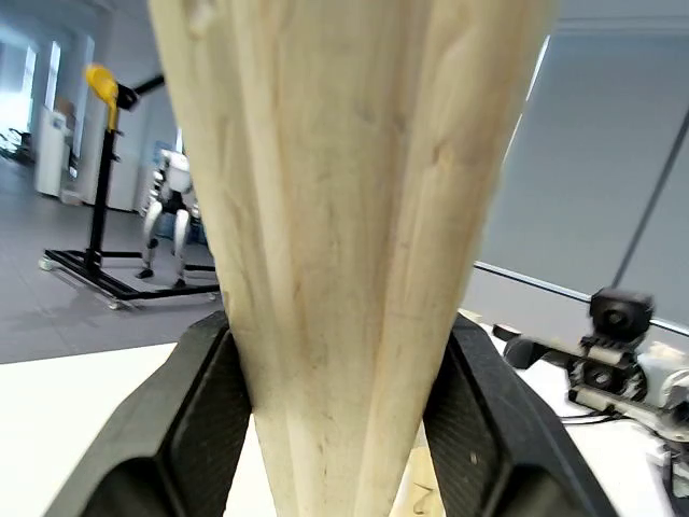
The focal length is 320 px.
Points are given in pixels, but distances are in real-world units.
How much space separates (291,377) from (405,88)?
5.5 cm

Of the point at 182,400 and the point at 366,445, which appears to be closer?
the point at 182,400

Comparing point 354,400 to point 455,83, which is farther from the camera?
point 354,400

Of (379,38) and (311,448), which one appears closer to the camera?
(379,38)

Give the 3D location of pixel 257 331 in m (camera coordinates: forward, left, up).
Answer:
(0.063, 0.017, -0.010)

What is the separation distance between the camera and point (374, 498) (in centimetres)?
9.1

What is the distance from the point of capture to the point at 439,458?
0.07 m

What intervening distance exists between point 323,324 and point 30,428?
1.361ft

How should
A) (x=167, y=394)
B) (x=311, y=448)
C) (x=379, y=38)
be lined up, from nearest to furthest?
(x=379, y=38) → (x=167, y=394) → (x=311, y=448)

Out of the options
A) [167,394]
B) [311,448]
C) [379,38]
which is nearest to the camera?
[379,38]

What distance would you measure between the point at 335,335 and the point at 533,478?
38 mm

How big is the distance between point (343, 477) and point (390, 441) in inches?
0.79

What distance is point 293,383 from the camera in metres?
0.07

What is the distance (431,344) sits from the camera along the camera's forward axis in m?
0.06

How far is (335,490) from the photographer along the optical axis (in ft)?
0.29

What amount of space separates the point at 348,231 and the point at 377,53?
0.90 inches

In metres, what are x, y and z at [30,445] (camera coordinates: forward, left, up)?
(0.295, 0.289, -0.150)

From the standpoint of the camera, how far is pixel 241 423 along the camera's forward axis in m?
0.08

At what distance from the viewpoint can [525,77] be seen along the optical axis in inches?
1.52

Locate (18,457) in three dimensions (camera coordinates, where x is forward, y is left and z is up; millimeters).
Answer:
(280, 287, -154)

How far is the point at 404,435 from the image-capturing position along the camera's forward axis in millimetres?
76

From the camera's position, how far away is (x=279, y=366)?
6.7 centimetres
